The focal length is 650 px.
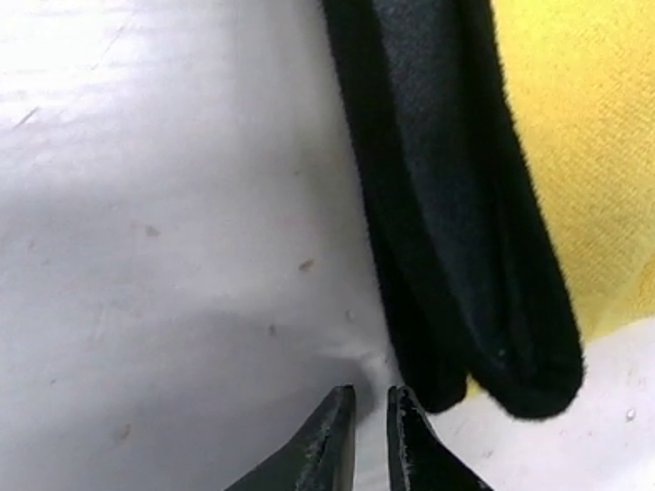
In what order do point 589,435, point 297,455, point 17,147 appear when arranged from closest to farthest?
1. point 297,455
2. point 17,147
3. point 589,435

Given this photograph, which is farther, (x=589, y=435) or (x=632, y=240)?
(x=589, y=435)

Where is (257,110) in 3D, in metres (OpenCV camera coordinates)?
(-0.014, -0.027, 0.138)

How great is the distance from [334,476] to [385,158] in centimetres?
6.2

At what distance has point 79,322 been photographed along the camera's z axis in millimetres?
127

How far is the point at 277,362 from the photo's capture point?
14.4 centimetres

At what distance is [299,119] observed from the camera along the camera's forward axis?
0.465 ft

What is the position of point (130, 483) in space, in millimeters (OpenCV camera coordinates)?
(-39, 48, 133)

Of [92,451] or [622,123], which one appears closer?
[92,451]

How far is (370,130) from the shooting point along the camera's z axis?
132 millimetres

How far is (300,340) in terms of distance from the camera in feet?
0.48

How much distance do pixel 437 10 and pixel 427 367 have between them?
0.08 meters

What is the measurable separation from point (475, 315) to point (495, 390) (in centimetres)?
1.6

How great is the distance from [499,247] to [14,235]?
3.51 inches

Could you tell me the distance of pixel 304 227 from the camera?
144 mm

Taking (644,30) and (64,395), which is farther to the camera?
(644,30)

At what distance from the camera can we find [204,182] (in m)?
0.14

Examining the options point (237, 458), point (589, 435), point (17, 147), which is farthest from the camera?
point (589, 435)

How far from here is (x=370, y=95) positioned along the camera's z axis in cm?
13.0

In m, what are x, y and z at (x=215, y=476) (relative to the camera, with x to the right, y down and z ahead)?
(-0.024, 0.050, 0.140)

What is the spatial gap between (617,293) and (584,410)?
0.05 metres

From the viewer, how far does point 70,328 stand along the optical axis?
4.98 inches

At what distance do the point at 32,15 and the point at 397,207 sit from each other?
0.07 meters
